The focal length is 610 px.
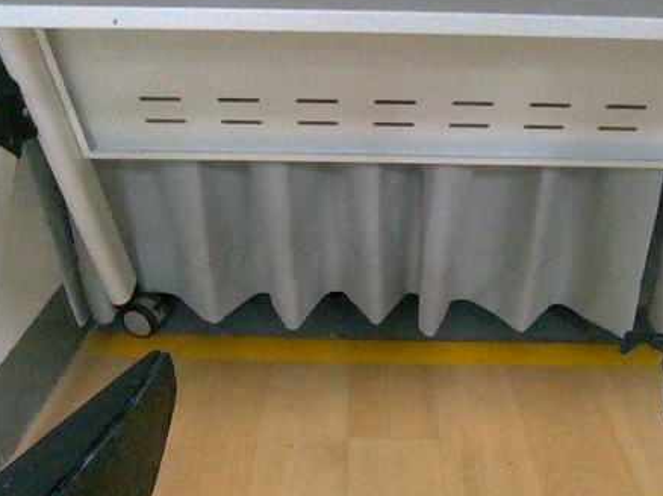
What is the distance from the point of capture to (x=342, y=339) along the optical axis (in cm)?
92.8

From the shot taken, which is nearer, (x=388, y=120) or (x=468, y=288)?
(x=388, y=120)

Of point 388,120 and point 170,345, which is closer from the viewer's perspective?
point 388,120

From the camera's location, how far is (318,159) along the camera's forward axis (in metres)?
0.757

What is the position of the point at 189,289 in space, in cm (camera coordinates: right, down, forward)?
(-20.7, 6.1, 89.7)

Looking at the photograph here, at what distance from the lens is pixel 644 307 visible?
887mm

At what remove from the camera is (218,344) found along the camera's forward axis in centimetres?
91.6

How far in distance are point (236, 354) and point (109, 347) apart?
7.56 inches

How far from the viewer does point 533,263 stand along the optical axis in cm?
83.7

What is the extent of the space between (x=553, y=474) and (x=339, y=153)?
478mm

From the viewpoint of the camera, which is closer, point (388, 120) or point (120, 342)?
point (388, 120)

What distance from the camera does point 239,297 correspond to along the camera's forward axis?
0.936 metres

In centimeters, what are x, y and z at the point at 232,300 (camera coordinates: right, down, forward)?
(-14.9, 7.9, 92.6)

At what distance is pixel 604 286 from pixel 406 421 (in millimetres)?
340

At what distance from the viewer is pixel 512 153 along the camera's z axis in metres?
0.738

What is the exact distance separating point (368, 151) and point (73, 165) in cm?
36.2

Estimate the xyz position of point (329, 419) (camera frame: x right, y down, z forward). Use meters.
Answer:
(-0.002, 0.228, 0.811)

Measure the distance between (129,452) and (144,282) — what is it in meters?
0.871

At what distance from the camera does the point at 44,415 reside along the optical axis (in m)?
0.805

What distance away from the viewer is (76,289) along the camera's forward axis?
0.912 meters

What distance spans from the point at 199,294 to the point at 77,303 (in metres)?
0.188
